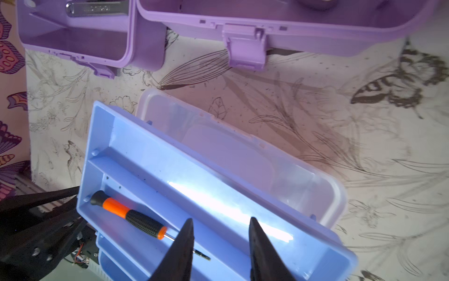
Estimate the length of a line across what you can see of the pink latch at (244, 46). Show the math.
Physical span ~ 4.8 cm
Endpoints: (226, 46), (265, 48)
Span in the image = sqrt((265 - 226)**2 + (48 - 46)**2) = 39 px
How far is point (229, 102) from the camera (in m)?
0.236
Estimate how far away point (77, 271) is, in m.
0.407
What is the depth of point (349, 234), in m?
0.204
